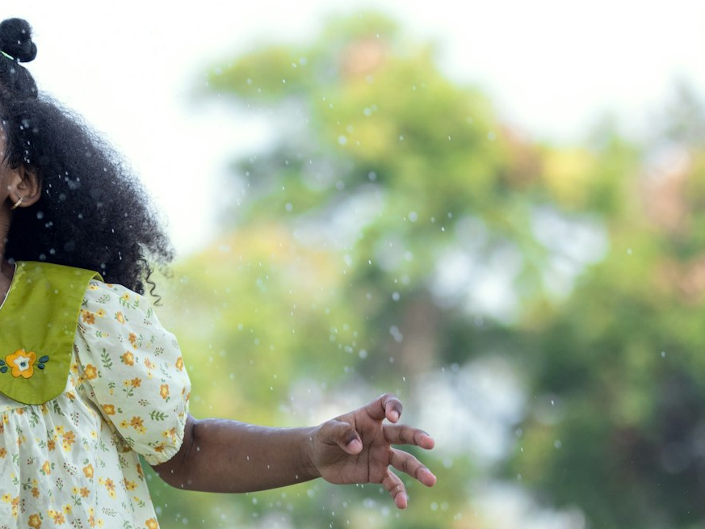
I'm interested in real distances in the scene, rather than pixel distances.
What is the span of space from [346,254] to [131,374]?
11853 mm

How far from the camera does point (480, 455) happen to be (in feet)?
47.3

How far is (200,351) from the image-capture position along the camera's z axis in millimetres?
11453

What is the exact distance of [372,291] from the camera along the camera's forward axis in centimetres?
1445

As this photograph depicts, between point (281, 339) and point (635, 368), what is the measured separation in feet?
9.30

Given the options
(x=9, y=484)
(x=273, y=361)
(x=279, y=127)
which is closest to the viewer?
(x=9, y=484)

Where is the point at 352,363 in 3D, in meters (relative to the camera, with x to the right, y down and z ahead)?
(0.00, 0.75, 14.03)

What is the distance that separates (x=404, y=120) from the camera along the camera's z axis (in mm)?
14553

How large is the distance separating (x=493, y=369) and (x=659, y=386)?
1.33m

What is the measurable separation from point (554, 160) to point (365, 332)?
78.9 inches

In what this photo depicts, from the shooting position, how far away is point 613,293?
1357 cm

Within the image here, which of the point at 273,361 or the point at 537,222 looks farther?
the point at 537,222

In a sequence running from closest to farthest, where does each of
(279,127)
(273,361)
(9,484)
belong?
(9,484) < (273,361) < (279,127)

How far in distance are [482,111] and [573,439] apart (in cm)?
266

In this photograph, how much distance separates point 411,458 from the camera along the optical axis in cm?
222

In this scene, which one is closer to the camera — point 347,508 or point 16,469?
point 16,469

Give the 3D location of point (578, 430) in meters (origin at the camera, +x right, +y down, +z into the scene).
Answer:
(1.71, 1.26, 14.16)

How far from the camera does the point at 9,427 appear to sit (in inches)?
88.3

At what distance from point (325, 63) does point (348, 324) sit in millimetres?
2123

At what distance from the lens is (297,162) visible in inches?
577

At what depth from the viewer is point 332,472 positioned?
2247 mm

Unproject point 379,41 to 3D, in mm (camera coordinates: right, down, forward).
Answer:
(206, -1750, 14449)

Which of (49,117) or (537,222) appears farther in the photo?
(537,222)
